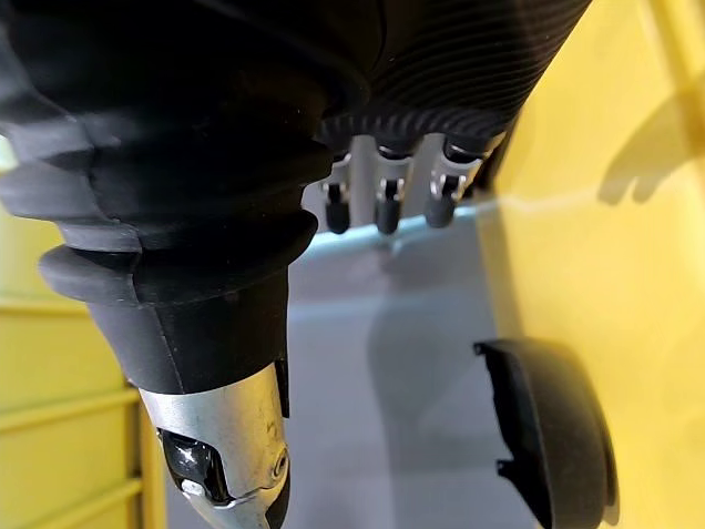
**What is the true 3D distance from the spot at [245, 351] to the spot at [61, 264]? Write numbers in words.**
Four centimetres.

**Can you tell how far the spot at [152, 306] is from the camera? Write numbers in words.**
Six centimetres.

**Tell me which of the spot at [61, 264] and the spot at [325, 124] sits nearer to the lens.**
The spot at [61, 264].

